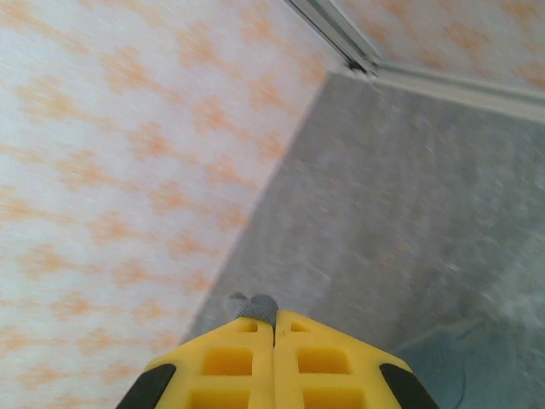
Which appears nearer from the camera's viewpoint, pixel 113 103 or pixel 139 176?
pixel 113 103

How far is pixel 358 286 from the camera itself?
1.373 feet

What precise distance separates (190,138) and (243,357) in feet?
1.48

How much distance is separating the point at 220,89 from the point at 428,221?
32.9cm

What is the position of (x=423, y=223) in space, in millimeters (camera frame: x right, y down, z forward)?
(170, 25, 382)

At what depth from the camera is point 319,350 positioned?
0.07 m

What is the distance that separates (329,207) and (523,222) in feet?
0.76

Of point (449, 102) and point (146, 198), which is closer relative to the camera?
point (449, 102)

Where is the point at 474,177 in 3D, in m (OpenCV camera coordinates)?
(0.215, -0.026, 0.356)

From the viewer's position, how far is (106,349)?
58.0cm

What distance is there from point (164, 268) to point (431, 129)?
18.11 inches

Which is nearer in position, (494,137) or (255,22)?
(494,137)

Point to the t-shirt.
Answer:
[253, 305]

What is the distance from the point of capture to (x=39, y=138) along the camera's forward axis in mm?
389

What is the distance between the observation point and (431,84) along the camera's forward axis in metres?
0.47

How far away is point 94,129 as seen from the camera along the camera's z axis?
0.42m

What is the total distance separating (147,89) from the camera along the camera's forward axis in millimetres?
427

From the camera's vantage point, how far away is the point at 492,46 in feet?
1.19
